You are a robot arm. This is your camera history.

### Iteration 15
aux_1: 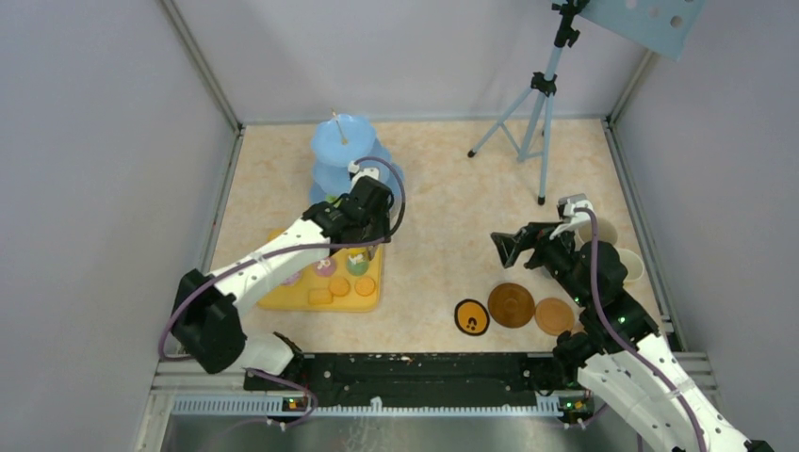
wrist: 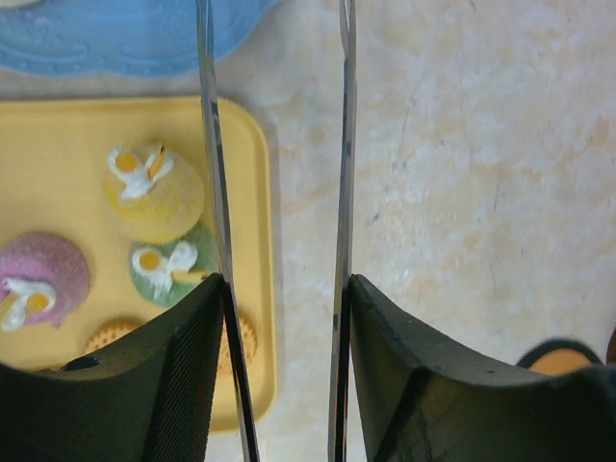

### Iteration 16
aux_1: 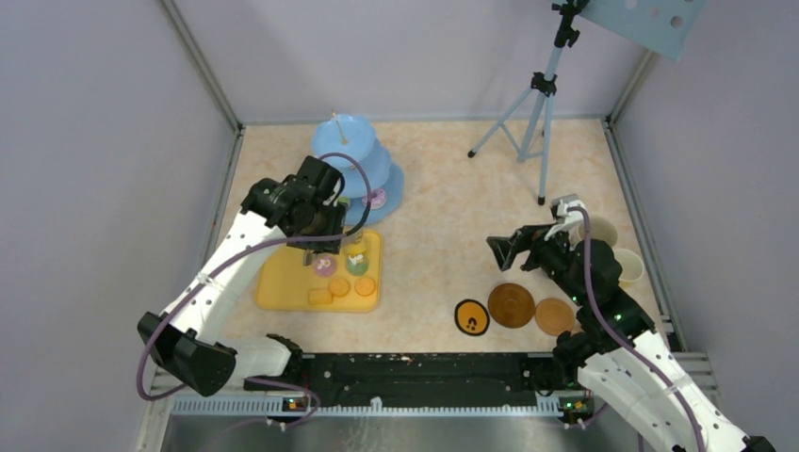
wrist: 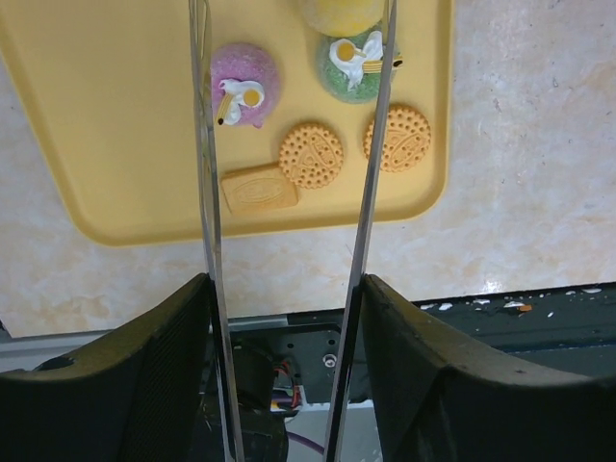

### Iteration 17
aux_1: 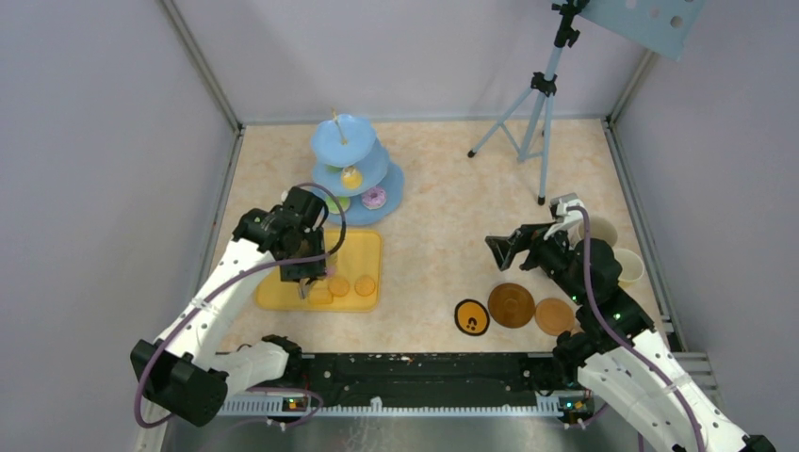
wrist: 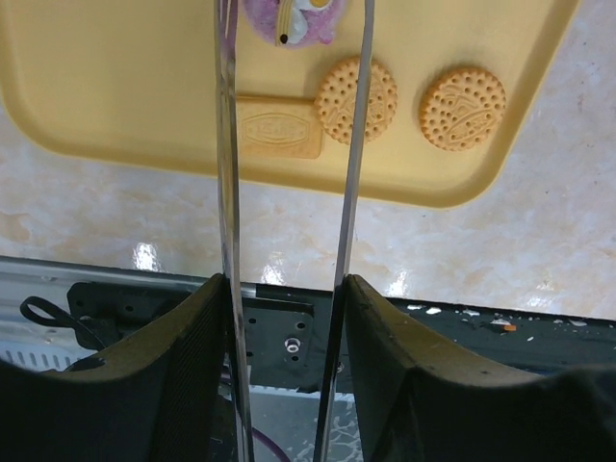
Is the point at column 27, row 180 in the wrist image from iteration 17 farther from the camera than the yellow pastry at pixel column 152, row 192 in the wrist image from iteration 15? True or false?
True.
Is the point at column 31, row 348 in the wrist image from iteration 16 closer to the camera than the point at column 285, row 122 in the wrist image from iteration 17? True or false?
False.
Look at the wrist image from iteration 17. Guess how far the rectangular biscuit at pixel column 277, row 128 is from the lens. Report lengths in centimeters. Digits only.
25.1
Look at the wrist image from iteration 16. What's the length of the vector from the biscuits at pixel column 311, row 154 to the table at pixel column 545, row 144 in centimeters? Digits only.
17.4
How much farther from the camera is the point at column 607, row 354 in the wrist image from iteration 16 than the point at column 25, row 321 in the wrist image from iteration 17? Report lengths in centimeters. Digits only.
6.0
